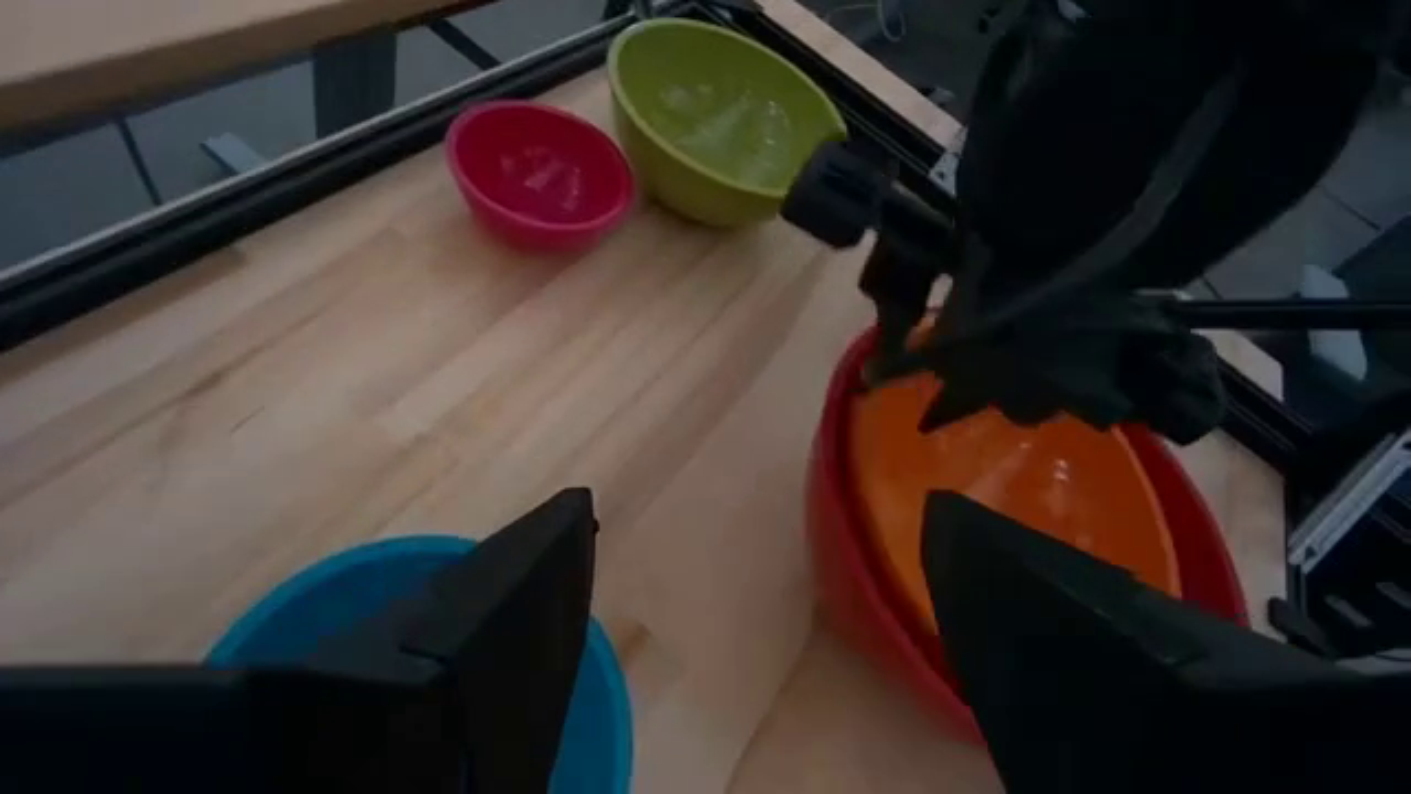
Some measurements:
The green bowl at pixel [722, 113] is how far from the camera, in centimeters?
58.3 centimeters

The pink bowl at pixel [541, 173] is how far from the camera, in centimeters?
48.7 centimeters

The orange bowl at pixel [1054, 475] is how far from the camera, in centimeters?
44.6 centimeters

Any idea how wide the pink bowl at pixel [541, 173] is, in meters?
0.112 meters

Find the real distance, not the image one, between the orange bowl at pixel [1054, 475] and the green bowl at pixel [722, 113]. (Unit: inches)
14.8 inches

